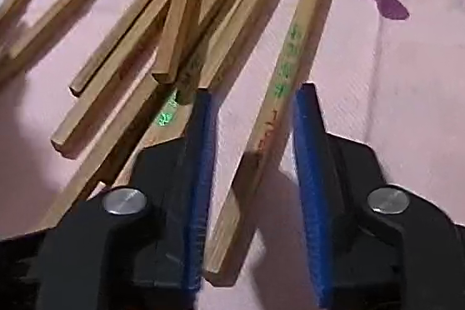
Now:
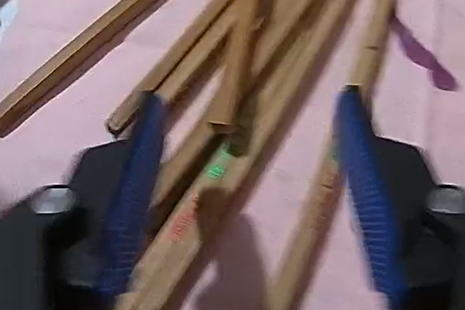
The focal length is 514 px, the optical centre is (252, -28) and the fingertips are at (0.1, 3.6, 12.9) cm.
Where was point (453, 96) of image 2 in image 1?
[404, 24]
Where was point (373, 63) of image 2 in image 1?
[319, 1]
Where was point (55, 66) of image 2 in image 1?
[26, 42]
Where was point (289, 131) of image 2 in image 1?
[235, 75]
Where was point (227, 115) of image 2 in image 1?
[170, 64]
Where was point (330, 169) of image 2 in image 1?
[274, 107]
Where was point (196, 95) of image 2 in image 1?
[149, 53]
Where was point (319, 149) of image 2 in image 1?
[264, 92]
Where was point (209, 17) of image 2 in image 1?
out of view
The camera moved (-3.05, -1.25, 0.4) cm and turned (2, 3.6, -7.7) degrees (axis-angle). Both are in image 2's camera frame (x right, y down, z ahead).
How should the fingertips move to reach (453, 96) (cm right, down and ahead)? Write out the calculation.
Match in image 1: (404, 24)
Lens distortion: too large to triangulate
Depth ~ 15.4 cm
Right of the camera ~ 6.5 cm
Down from the camera ~ 4.0 cm
Offset = (right, down, depth) - fingertips = (6.5, 4.0, 15.4) - (0.1, 3.6, 12.9) = (6.4, 0.4, 2.5) cm
Between the fingers? no
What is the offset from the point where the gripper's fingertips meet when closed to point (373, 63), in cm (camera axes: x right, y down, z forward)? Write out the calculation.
Match in image 1: (319, 1)
Lens distortion: small
Without the rotation = (319, 1) rotated by (-2, -3.6, 7.7) degrees = (281, 25)
Disparity in x = 281 - 373 = -92 px
Pixels from centre = 281 - 252 = 29 px
Depth = (focal length * move right - pixels from centre * move ahead) / disparity = (514 * (-3.05) - 29 * 0.4) / (-92) = (-1567.7 - 11.6) / (-92) = -1579.3 / (-92) = 17.2 cm
Right of the camera ~ 4.2 cm
Down from the camera ~ 3.2 cm
Offset = (right, down, depth) - fingertips = (4.2, 3.2, 17.2) - (0.1, 3.6, 12.9) = (4.1, -0.4, 4.3) cm
Between the fingers? no
